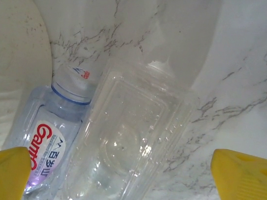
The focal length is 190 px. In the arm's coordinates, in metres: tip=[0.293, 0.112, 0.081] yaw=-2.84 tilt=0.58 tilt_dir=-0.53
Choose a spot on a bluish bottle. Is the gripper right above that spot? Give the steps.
Bluish bottle: pixel (37, 112)
Going straight down, the gripper lands at: (156, 127)
Gap right in the image ≈ -0.073 m
Gap up in the image ≈ 0.015 m
Image right, in the arm's axes = (cos(yaw), sin(yaw)) = (cos(-2.84), sin(-2.84)) = (-0.955, -0.297)
Image up, in the arm's axes = (-sin(yaw), cos(yaw)) = (0.297, -0.955)
Move = gap right * image right + gap up * image up = -0.073 * (-0.955, -0.297) + 0.015 * (0.297, -0.955) = (0.074, 0.007) m
New position = tip + move = (0.293, 0.112) + (0.074, 0.007) = (0.367, 0.119) m
Distance to move = sqrt(0.074^2 + 0.007^2) = 0.074 m
Lined up (within 0.02 m)? 0.074 >= 0.02, so no
